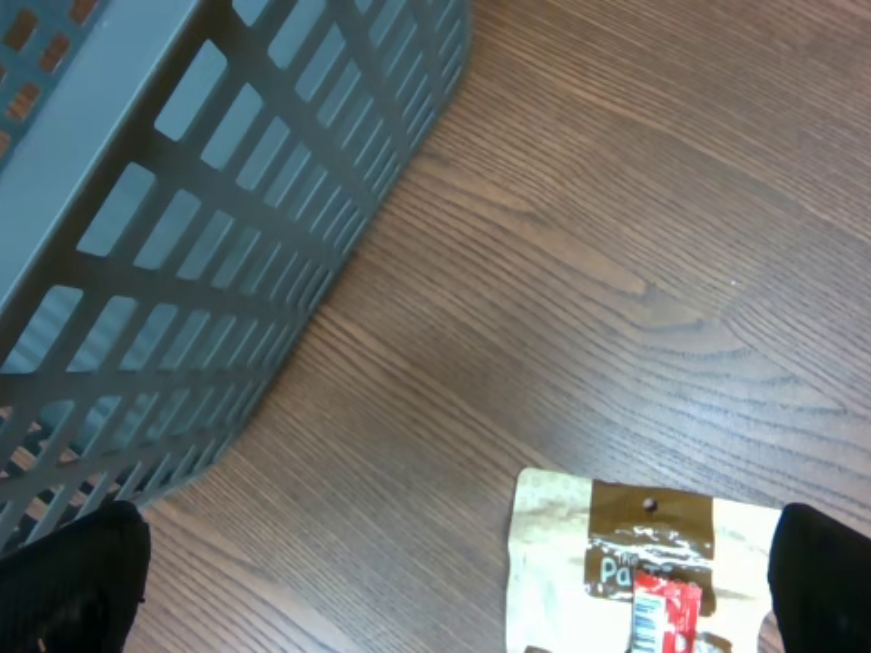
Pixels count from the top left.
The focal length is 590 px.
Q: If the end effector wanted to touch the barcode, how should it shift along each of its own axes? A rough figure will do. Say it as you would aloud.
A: one hundred six millimetres to the right / one hundred ninety-eight millimetres down / one hundred forty-five millimetres forward
